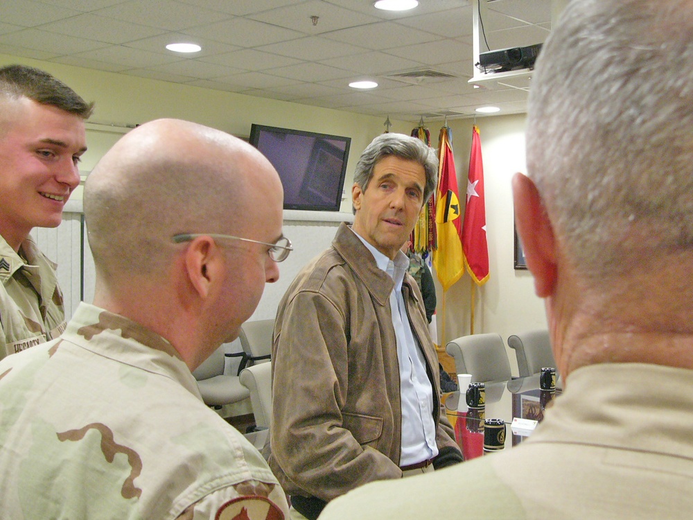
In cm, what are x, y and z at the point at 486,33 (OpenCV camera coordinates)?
(99, -160, 500)

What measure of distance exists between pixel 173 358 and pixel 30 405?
0.20 m

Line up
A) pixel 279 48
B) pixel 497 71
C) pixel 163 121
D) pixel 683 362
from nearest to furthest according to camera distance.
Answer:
pixel 683 362 < pixel 163 121 < pixel 497 71 < pixel 279 48

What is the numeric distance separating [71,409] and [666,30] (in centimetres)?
80

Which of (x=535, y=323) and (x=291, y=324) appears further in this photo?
(x=535, y=323)

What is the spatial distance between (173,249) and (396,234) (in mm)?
1180

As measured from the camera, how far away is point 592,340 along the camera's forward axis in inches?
21.3

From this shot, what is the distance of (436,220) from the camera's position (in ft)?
29.5

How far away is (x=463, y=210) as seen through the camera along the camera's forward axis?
921 centimetres

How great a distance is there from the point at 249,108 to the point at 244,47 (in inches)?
83.4

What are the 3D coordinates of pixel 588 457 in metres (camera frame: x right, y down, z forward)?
(0.17, 0.14, 0.49)

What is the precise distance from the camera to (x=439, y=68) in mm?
6234

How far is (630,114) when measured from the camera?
1.68ft

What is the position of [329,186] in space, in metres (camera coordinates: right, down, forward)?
(-0.19, -0.83, 8.05)

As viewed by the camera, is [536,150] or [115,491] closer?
[536,150]

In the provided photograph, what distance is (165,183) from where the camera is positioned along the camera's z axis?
1050 mm

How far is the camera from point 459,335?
9352 millimetres

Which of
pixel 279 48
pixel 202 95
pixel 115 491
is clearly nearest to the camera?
pixel 115 491

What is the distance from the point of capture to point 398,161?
2.29m

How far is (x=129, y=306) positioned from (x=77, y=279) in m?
3.60

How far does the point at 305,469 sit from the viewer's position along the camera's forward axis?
1.76 m

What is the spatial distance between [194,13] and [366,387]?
11.6 ft

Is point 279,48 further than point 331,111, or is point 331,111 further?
point 331,111
